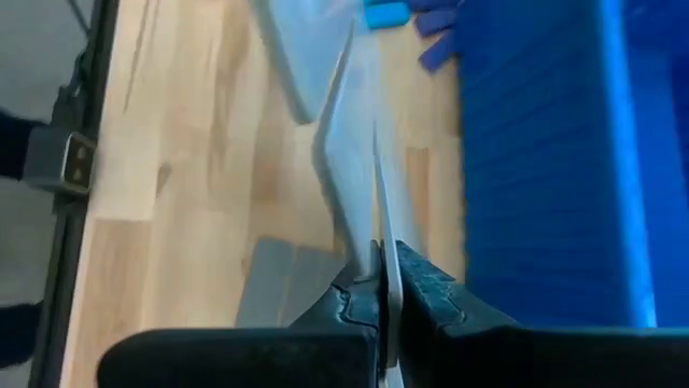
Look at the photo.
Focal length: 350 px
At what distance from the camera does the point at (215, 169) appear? 13.7 inches
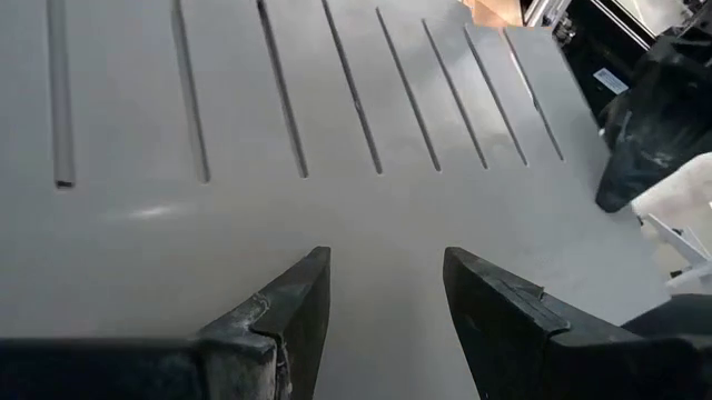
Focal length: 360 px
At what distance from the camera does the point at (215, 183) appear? 4.7 inches
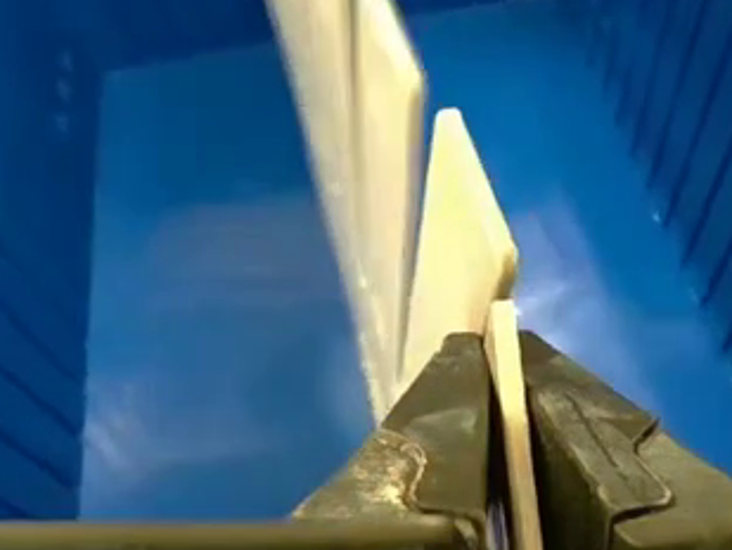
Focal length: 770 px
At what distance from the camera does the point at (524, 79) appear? 22.0 inches
